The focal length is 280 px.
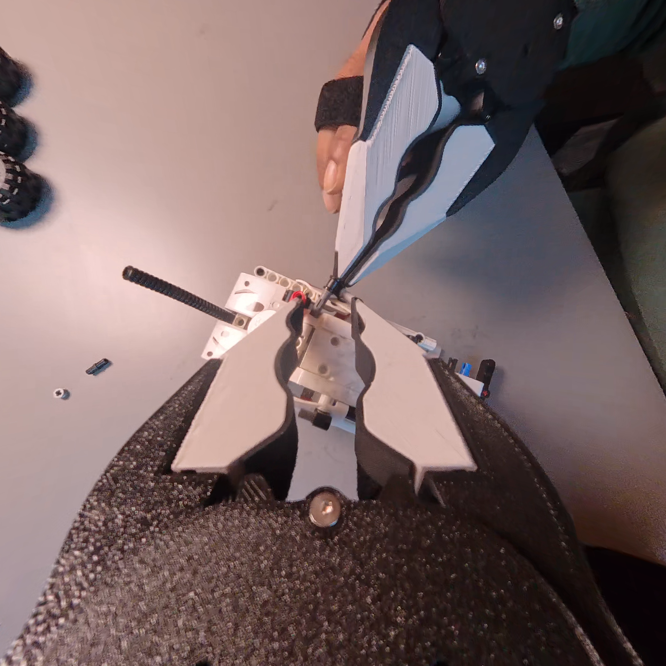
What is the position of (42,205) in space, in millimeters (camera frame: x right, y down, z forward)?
(-251, -111, 242)

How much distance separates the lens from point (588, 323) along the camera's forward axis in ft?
0.808

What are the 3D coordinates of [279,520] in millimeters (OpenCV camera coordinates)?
(-10, 34, 51)

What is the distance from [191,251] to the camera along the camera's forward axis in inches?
9.52

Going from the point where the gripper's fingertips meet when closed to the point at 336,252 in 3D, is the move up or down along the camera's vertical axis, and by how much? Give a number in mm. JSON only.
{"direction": "up", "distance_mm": 29}

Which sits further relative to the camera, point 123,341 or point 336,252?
point 123,341

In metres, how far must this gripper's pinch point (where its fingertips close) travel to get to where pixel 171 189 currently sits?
0.208

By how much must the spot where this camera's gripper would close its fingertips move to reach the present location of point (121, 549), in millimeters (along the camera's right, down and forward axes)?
(-38, 53, -103)

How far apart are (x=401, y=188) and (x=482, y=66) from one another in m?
0.062

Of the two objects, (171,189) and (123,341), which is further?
(171,189)

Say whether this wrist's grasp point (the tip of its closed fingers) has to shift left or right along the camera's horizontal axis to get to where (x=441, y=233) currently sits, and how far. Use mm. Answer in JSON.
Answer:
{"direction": "right", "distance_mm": 99}

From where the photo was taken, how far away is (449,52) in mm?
122

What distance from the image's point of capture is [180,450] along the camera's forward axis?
0.066 metres

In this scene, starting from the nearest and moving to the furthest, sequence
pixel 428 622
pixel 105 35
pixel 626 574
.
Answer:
pixel 428 622 < pixel 626 574 < pixel 105 35

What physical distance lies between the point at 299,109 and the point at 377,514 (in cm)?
32.9

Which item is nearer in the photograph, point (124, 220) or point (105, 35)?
point (124, 220)

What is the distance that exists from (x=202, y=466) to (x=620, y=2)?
15.77 inches

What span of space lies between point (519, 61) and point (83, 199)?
325mm

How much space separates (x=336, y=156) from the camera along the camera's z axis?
0.152 meters

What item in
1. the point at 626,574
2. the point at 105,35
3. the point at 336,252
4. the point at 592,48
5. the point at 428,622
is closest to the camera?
the point at 428,622

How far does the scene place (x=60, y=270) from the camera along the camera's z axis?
234 mm

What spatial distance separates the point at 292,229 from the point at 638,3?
316 mm

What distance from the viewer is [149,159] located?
25.2 cm

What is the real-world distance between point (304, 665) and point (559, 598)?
0.039m

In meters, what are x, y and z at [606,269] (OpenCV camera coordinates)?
(0.251, -0.059, 0.257)

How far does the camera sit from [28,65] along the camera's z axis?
0.856 ft

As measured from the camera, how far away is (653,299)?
219 mm
